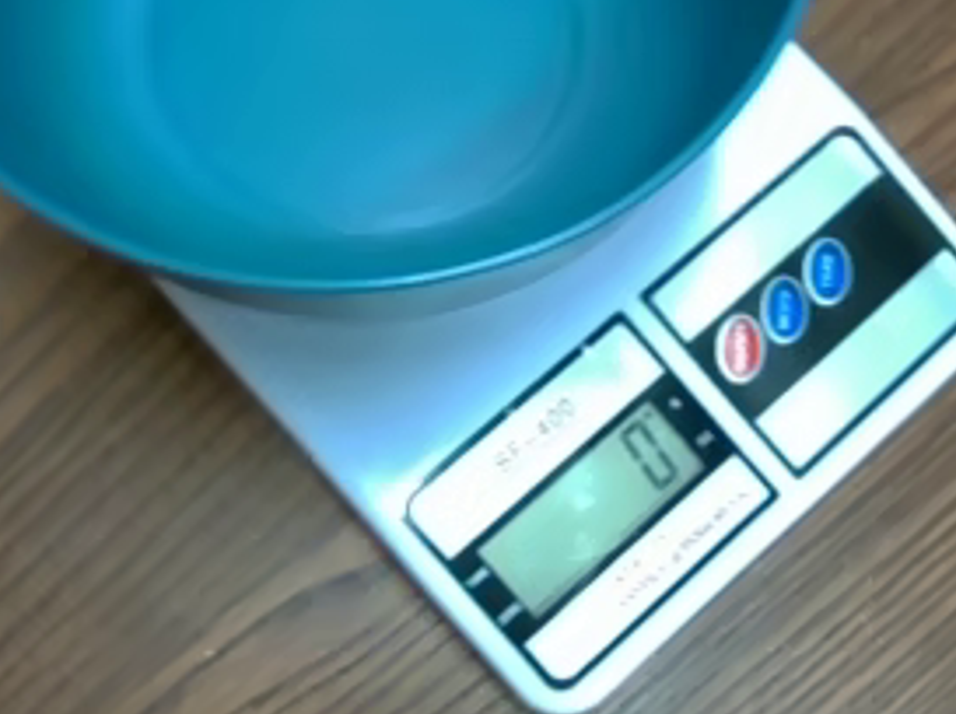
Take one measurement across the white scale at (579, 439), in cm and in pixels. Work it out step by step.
True size ≈ 15.1 cm
Edges: (361, 513), (842, 95)
Apparent size = √((842 − 361)² + (513 − 95)²) = 637 px
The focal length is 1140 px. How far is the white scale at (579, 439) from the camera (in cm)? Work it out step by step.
Depth = focal length × true size / apparent size = 1140 × 15.1 / 637 = 27.0 cm
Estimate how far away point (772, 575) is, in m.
0.272
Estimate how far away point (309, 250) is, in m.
0.235
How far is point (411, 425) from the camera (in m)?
0.250
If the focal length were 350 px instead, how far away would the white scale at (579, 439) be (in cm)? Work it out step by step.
Depth = focal length × true size / apparent size = 350 × 15.1 / 637 = 8.3 cm
